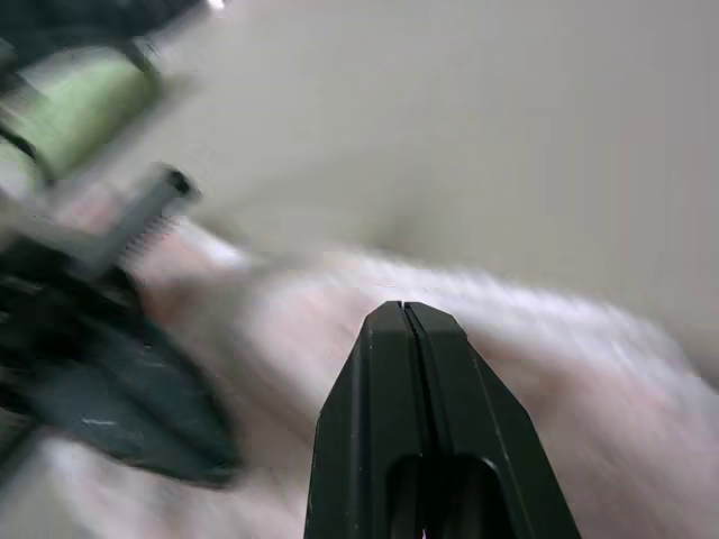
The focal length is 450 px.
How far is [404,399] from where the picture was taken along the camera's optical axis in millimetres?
64

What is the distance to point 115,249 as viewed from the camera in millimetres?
139

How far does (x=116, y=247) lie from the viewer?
0.139 metres

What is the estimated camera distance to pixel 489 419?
0.062 m

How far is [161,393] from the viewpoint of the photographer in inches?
4.27

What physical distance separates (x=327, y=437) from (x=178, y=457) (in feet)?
0.180

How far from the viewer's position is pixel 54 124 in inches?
14.84

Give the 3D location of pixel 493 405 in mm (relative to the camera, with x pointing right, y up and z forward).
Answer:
(20, -20, 65)

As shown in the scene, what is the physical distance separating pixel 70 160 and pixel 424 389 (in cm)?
41.7

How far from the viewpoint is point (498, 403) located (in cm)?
6.5

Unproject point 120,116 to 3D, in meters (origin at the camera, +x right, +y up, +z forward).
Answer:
(-0.213, 0.141, 0.401)

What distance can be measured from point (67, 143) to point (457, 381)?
1.386 feet

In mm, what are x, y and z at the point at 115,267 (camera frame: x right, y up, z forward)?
(-75, 1, 139)

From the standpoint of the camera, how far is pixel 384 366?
0.226ft

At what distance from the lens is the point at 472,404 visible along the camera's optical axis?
64 millimetres
